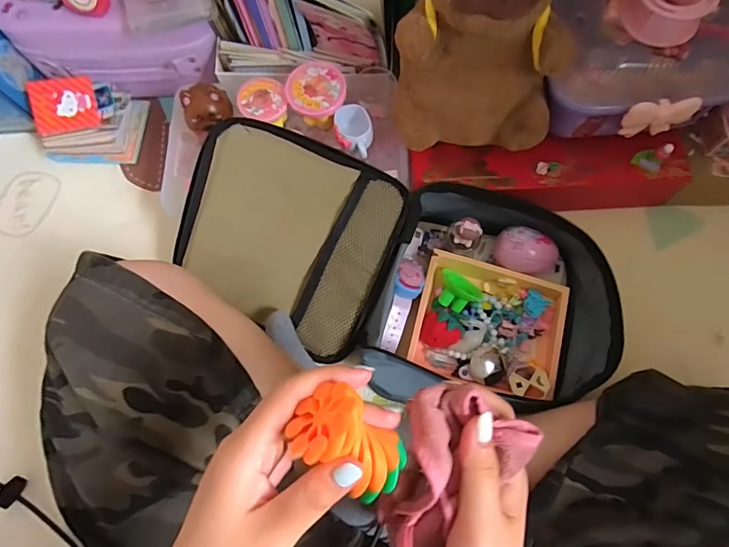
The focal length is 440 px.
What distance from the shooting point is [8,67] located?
573 mm

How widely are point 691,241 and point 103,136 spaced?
766 millimetres

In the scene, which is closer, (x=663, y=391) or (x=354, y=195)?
(x=663, y=391)

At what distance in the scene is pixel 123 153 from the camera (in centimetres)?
60.7

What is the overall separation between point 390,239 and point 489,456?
0.307m

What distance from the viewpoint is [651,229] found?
1.810ft

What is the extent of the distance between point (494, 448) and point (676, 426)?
0.208 m

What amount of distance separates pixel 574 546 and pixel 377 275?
1.017ft

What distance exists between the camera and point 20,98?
1.941ft

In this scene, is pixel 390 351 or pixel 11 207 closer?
pixel 390 351

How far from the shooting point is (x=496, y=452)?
23.2 cm

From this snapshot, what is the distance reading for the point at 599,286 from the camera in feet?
1.567

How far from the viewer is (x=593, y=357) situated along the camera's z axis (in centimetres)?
46.3

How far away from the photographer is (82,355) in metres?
0.339

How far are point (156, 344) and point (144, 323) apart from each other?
1.8 cm

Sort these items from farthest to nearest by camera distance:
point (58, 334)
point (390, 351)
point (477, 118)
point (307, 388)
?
point (390, 351)
point (477, 118)
point (58, 334)
point (307, 388)

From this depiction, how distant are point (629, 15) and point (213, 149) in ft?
1.413

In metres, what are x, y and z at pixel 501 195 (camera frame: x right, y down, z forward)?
(0.160, -0.090, 0.505)

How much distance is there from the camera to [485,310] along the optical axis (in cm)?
51.8

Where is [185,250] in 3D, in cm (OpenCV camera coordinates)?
(-20.3, -2.6, 52.8)

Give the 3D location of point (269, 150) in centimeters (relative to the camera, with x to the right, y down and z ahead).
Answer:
(-9.9, -13.0, 48.0)

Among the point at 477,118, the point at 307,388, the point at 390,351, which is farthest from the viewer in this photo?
the point at 390,351
